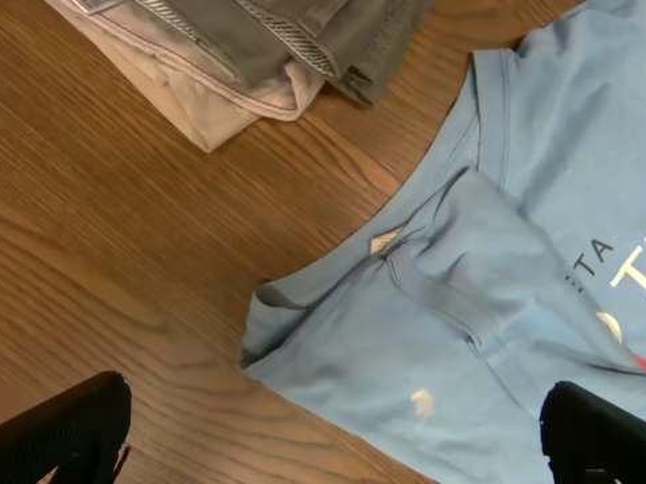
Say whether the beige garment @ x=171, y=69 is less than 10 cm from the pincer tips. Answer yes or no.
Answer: no
